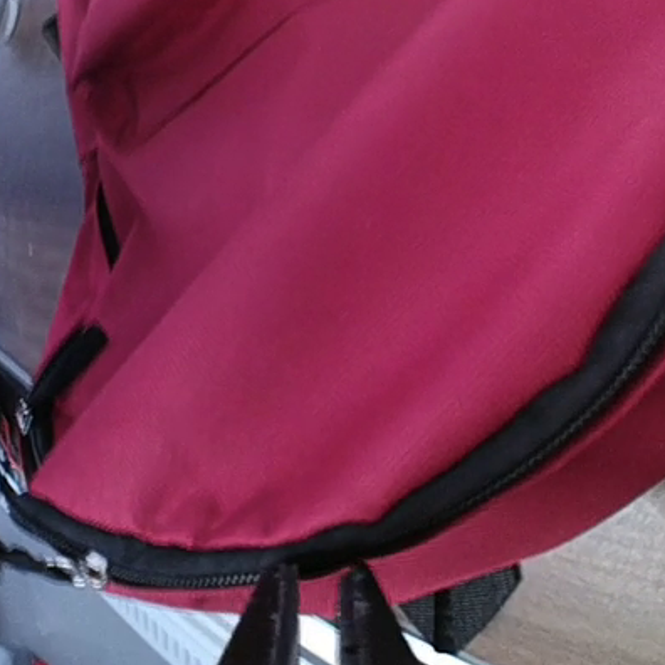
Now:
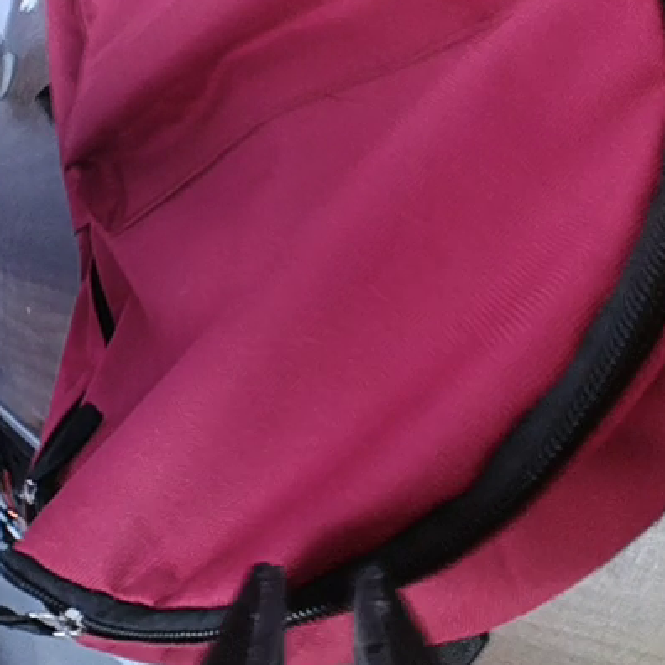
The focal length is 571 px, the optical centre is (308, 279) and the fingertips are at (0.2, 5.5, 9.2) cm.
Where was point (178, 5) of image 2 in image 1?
out of view
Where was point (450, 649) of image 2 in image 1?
[480, 587]
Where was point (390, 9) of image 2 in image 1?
out of view
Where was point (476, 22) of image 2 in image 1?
out of view
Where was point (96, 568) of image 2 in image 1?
[122, 504]
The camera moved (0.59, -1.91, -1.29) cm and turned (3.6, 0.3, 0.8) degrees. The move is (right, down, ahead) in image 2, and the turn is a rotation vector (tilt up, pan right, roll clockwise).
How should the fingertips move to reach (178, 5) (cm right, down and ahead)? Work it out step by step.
Match in image 1: out of view, so can't triangulate
Estimated depth ~ 19.7 cm
Right of the camera ~ -5.0 cm
Down from the camera ~ -10.5 cm
Offset = (right, down, depth) - fingertips = (-5.0, -10.5, 19.7) - (0.2, 5.5, 9.2) = (-5.2, -16.0, 10.5) cm
If I closed now, would that point be between the fingertips? no
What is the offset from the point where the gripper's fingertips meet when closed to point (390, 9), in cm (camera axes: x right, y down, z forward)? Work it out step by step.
Match in image 1: out of view, so can't triangulate
Estimated depth ~ 15.3 cm
Right of the camera ~ 2.4 cm
Down from the camera ~ -7.9 cm
Offset = (right, down, depth) - fingertips = (2.4, -7.9, 15.3) - (0.2, 5.5, 9.2) = (2.2, -13.4, 6.1) cm
If I closed now, would that point be between the fingertips? no
